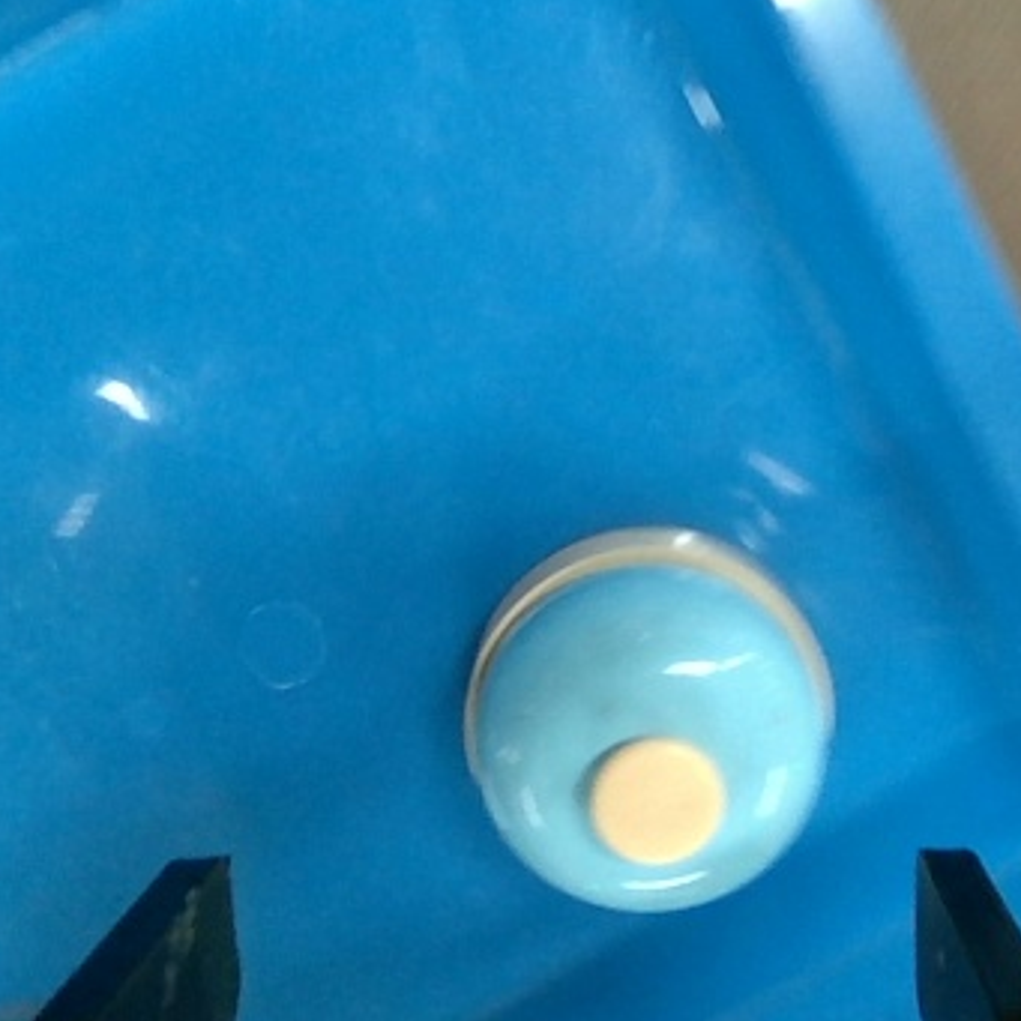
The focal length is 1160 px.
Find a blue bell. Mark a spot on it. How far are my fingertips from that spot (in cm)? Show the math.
Where the fingertips would meet: pixel (574, 875), depth: about 16.4 cm
Blue bell: pixel (645, 759), depth: about 17.6 cm
Ahead = object depth - fingertip depth = 17.6 - 16.4 = 1.2 cm
Right of the fingertips: about 1.0 cm
Down from the fingertips: about -1.3 cm
Distance = sqrt(ahead^2 + right^2 + down^2) = sqrt(1.2^2 + 1.0^2 + (-1.3)^2) = 2.0 cm
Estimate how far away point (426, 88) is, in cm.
19.5
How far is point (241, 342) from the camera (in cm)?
20.1
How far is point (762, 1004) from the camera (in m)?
0.225
